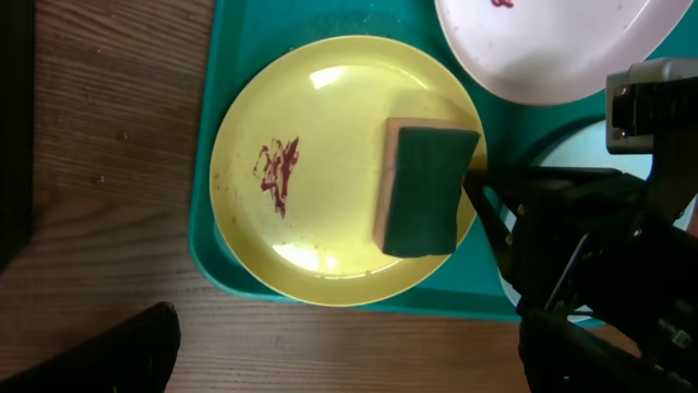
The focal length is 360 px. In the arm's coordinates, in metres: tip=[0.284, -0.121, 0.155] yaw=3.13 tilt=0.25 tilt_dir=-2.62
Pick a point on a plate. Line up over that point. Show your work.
Plate: at (297, 159)
Spot straight below the gripper: (298, 171)
Error right in the picture: about 0.000 m
Error up in the picture: about 0.008 m
Picture right, in the arm's axes = (cos(yaw), sin(yaw)) = (cos(3.13), sin(3.13)) = (-1.000, 0.012)
Picture up, in the arm's axes = (-sin(yaw), cos(yaw)) = (-0.012, -1.000)
Move = error right * picture right + error up * picture up = 0.000 * (-1.000, 0.012) + 0.008 * (-0.012, -1.000) = (0.000, -0.008) m
Goal = tip + move = (0.284, -0.121) + (0.000, -0.008) = (0.284, -0.129) m
Distance to move = sqrt(0.000^2 + (-0.008)^2) = 0.008 m
Lined up before the move (within 0.02 m)? 0.008 < 0.02, so yes
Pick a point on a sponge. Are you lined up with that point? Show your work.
Sponge: at (430, 145)
Spot straight below the gripper: (298, 171)
Error right in the picture: about 0.081 m
Error up in the picture: about 0.022 m
Picture right, in the arm's axes = (cos(yaw), sin(yaw)) = (cos(3.13), sin(3.13)) = (-1.000, 0.012)
Picture up, in the arm's axes = (-sin(yaw), cos(yaw)) = (-0.012, -1.000)
Move = error right * picture right + error up * picture up = 0.081 * (-1.000, 0.012) + 0.022 * (-0.012, -1.000) = (-0.081, -0.021) m
Goal = tip + move = (0.284, -0.121) + (-0.081, -0.021) = (0.203, -0.142) m
Distance to move = sqrt((-0.081)^2 + (-0.021)^2) = 0.084 m
Lined up (within 0.02 m)? 0.084 >= 0.02, so no
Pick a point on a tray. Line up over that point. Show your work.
Tray: at (263, 27)
Spot straight below the gripper: (298, 171)
Error right in the picture: about -0.018 m
Error up in the picture: about 0.090 m
Picture right, in the arm's axes = (cos(yaw), sin(yaw)) = (cos(3.13), sin(3.13)) = (-1.000, 0.012)
Picture up, in the arm's axes = (-sin(yaw), cos(yaw)) = (-0.012, -1.000)
Move = error right * picture right + error up * picture up = -0.018 * (-1.000, 0.012) + 0.090 * (-0.012, -1.000) = (0.017, -0.090) m
Goal = tip + move = (0.284, -0.121) + (0.017, -0.090) = (0.301, -0.211) m
Distance to move = sqrt(0.017^2 + (-0.090)^2) = 0.092 m
Lined up before the move (within 0.02 m)? 0.092 >= 0.02, so no
